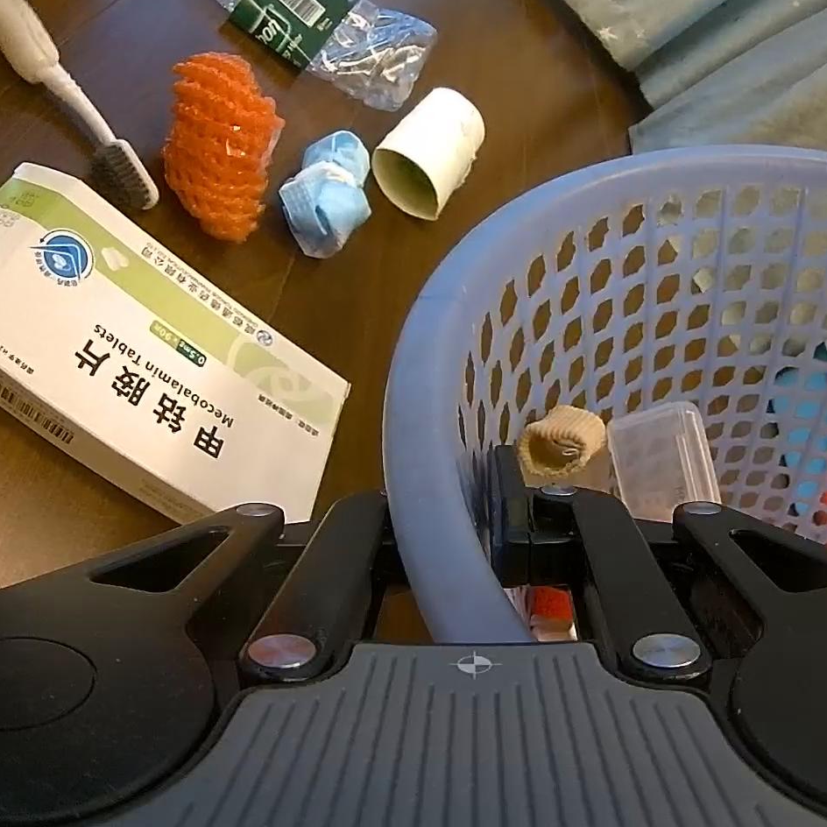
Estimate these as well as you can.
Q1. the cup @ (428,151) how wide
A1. 56 millimeters

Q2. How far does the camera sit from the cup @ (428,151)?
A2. 387 millimeters

